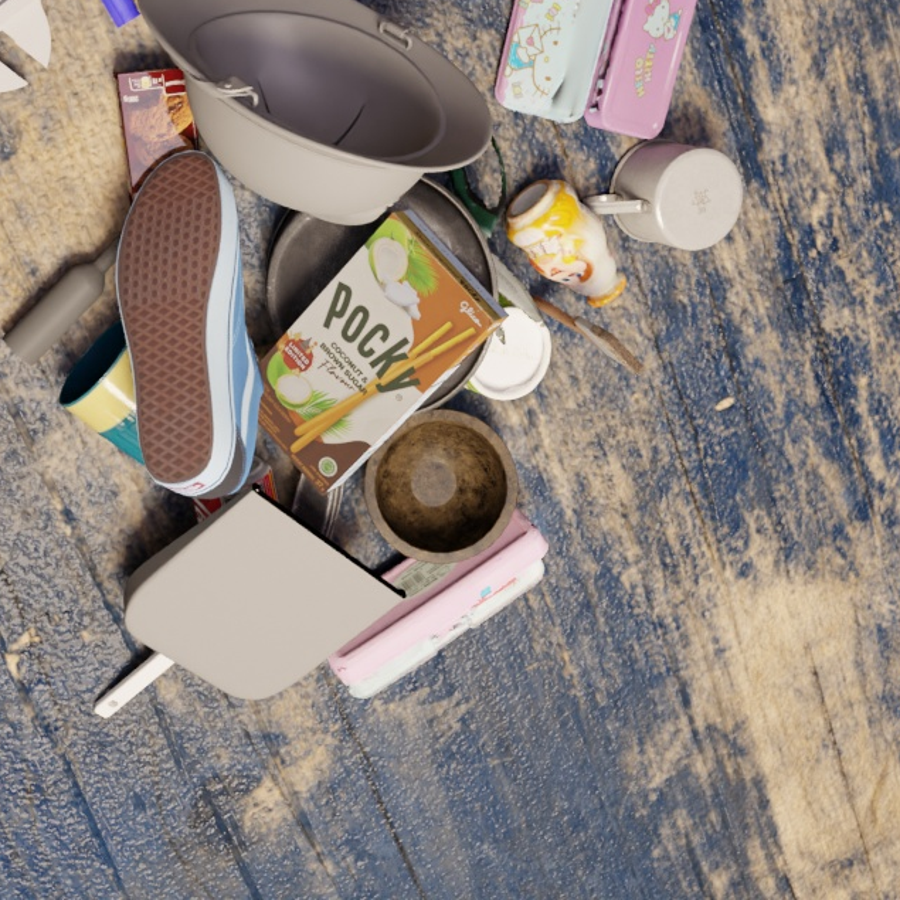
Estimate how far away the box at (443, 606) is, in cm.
107.5
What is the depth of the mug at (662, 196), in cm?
103.3
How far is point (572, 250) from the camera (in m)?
0.995
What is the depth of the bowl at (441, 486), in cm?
104.6
